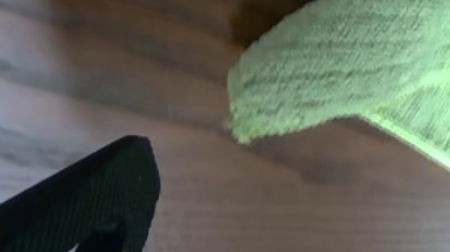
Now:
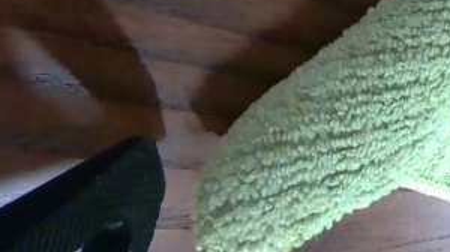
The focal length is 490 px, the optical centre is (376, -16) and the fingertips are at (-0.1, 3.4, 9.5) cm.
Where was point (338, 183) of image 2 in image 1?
[332, 81]
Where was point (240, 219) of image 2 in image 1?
[263, 91]
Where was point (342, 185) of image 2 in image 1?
[336, 83]
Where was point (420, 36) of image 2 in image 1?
out of view
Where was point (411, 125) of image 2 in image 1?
[391, 49]
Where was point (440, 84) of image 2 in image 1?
[414, 22]
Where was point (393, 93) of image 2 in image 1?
[379, 21]
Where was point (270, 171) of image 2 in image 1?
[286, 61]
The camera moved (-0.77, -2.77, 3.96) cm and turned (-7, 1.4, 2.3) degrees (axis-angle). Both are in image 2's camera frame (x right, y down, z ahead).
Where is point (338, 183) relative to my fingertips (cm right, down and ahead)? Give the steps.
Match in image 1: (332, 81)
Lens distortion: small
With the camera's turn undone = (332, 81) rotated by (7, -1.4, -2.3) degrees = (323, 22)
Shift in y = 22 - 183 = -161 px
Pixels from centre = 22 - (-16) = 38 px
Depth = (focal length * move down - pixels from centre * move ahead) / shift = (490 * (-2.77) - 38 * 3.96) / (-161) = (-1357.3 - 150.48) / (-161) = -1507.78 / (-161) = 9.4 cm
Right of the camera = (x - centre x) * depth / focal length = (338 - 376) * 9.4 / 490 = -0.7 cm
Down from the camera = (y - centre y) * depth / focal length = (183 - (-16)) * 9.4 / 490 = 3.8 cm
Offset = (right, down, depth) - fingertips = (-0.7, 3.8, 9.4) - (-0.1, 3.4, 9.5) = (-0.6, 0.4, -0.1) cm
If I closed now, would that point be between the fingertips? yes
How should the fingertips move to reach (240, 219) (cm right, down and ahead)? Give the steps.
Match in image 1: (263, 91)
Lens distortion: small
With the camera's turn undone = (263, 91) rotated by (7, -1.4, -2.3) degrees = (256, 35)
Shift in y = 35 - 219 = -184 px
Pixels from centre = 35 - (-16) = 51 px
Depth = (focal length * move down - pixels from centre * move ahead) / shift = (490 * (-2.77) - 51 * 3.96) / (-184) = (-1357.3 - 201.96) / (-184) = -1559.26 / (-184) = 8.5 cm
Right of the camera = (x - centre x) * depth / focal length = (240 - 376) * 8.5 / 490 = -2.4 cm
Down from the camera = (y - centre y) * depth / focal length = (219 - (-16)) * 8.5 / 490 = 4.1 cm
Offset = (right, down, depth) - fingertips = (-2.4, 4.1, 8.5) - (-0.1, 3.4, 9.5) = (-2.3, 0.7, -1.0) cm
If I closed now, would that point be between the fingertips? maybe
